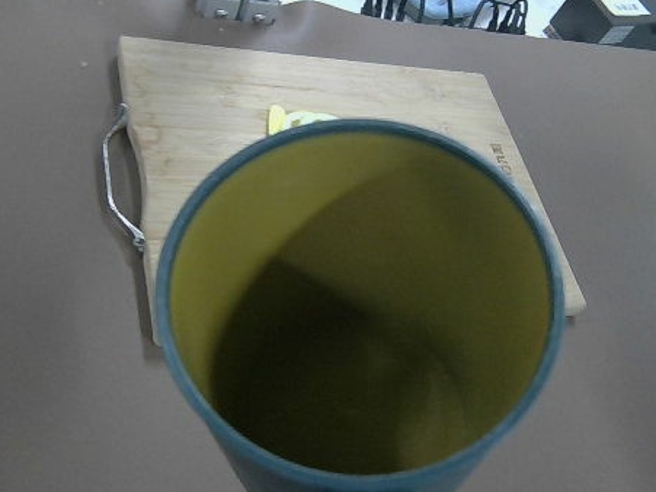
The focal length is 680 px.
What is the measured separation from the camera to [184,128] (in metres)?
0.47

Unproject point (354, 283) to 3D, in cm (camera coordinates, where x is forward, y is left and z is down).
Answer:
(17.0, -0.7, 0.9)

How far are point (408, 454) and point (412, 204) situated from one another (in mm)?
68

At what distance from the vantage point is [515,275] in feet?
0.42

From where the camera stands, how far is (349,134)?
0.433 ft

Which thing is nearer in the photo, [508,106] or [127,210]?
[127,210]

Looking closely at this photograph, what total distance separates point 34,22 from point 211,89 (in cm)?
13.8

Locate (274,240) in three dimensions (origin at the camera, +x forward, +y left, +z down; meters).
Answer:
(0.152, 0.012, -0.001)

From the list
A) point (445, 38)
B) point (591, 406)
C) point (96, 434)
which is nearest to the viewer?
point (96, 434)

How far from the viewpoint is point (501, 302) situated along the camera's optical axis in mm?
137

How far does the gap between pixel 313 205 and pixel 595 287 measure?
0.47 m

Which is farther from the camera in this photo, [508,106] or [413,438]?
[508,106]

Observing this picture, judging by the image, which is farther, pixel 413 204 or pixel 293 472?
pixel 413 204

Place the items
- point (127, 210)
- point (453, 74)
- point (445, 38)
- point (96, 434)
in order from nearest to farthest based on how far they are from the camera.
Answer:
point (96, 434)
point (127, 210)
point (453, 74)
point (445, 38)

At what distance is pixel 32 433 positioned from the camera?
0.35 m

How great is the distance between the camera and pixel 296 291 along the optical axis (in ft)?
0.56

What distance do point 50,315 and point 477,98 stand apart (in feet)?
1.34

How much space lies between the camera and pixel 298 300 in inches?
6.87

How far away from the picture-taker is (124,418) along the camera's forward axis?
372mm

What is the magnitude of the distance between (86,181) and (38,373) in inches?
5.25

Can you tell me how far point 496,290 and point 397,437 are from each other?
0.186 feet

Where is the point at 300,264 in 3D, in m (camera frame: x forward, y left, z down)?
(0.162, 0.007, 0.004)

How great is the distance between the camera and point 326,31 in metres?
0.60
